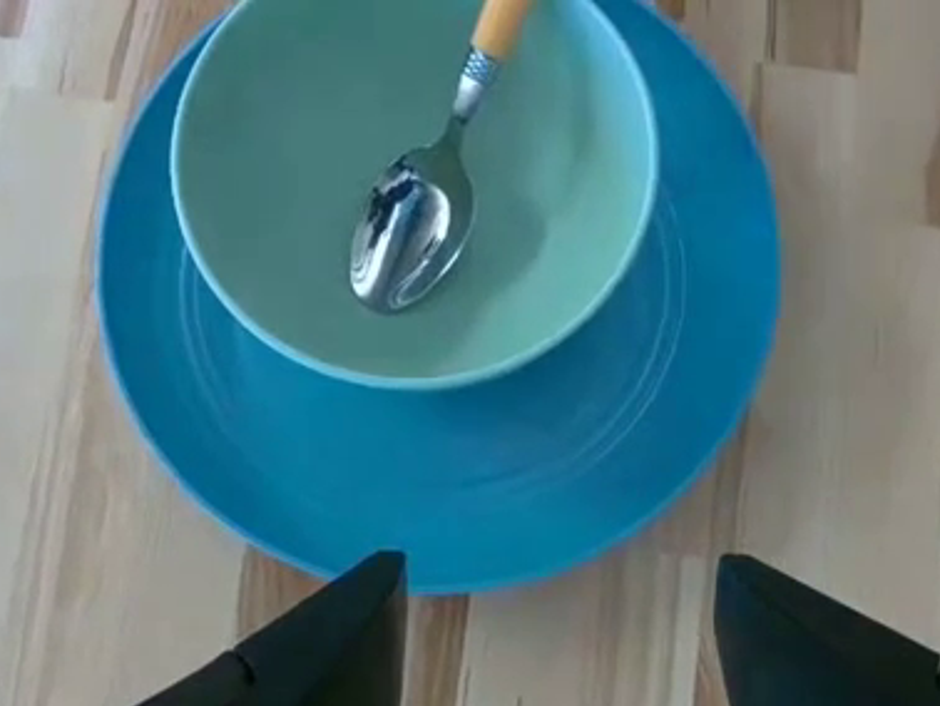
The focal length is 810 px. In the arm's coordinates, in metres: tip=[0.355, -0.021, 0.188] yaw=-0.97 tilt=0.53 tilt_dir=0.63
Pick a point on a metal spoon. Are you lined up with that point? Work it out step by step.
Metal spoon: at (406, 229)
Spot straight below the gripper: (540, 601)
Gap right in the picture: about -0.047 m
Gap up in the picture: about 0.127 m
Picture right, in the arm's axes = (cos(yaw), sin(yaw)) = (cos(-0.97), sin(-0.97)) = (0.565, -0.825)
Picture up, in the arm's axes = (-sin(yaw), cos(yaw)) = (0.825, 0.565)
Move = gap right * picture right + gap up * picture up = -0.047 * (0.565, -0.825) + 0.127 * (0.825, 0.565) = (0.078, 0.111) m
Target = tip + move = (0.355, -0.021) + (0.078, 0.111) = (0.433, 0.090) m
Length of the move = sqrt(0.078^2 + 0.111^2) = 0.136 m
Lined up (within 0.02 m)? 0.136 >= 0.02, so no
